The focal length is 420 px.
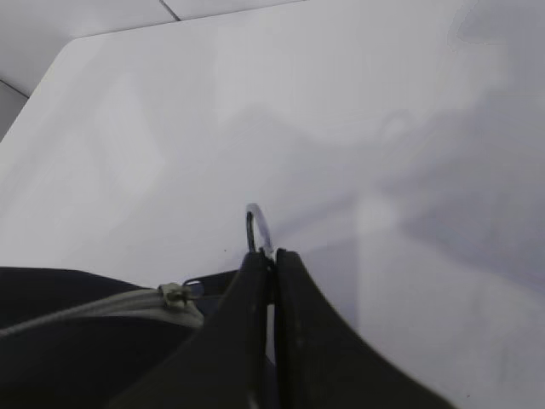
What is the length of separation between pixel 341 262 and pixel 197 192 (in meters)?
0.150

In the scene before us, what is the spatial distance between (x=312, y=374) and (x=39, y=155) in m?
0.559

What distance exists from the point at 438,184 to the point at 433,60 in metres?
0.092

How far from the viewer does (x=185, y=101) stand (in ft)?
1.365

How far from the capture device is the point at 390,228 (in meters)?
0.243

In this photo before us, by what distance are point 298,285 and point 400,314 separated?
0.474ft

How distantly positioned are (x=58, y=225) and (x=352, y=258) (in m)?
0.329

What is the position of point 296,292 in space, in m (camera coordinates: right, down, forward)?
(0.005, 0.023, 0.091)

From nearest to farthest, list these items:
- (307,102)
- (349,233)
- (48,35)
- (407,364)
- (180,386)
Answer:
1. (180,386)
2. (407,364)
3. (349,233)
4. (307,102)
5. (48,35)

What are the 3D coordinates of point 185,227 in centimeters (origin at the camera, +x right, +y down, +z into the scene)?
(-7.2, 3.2, 33.7)

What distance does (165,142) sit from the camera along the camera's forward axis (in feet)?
1.324

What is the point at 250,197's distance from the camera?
314 millimetres

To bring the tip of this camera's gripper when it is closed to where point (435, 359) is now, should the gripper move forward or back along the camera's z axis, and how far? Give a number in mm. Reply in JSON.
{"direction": "forward", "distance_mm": 80}

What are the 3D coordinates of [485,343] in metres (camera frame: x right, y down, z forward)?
(0.097, 0.071, 0.193)

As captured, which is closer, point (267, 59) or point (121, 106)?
point (267, 59)

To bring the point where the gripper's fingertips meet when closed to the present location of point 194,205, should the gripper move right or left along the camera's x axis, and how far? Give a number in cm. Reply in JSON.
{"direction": "left", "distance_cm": 6.4}

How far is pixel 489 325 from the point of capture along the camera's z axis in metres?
0.196

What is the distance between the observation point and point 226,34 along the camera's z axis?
428 millimetres

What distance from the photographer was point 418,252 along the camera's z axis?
22.8 centimetres

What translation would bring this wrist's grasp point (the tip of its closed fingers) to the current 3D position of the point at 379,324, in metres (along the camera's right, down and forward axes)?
(0.057, 0.046, 0.100)

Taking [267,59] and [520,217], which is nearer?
[520,217]

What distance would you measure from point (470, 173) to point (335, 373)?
199mm

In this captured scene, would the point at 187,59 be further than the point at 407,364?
Yes

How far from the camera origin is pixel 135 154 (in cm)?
42.1

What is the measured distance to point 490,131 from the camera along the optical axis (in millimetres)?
238

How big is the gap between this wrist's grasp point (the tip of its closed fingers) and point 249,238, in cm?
17.2

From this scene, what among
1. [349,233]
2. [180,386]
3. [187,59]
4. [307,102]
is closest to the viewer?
[180,386]
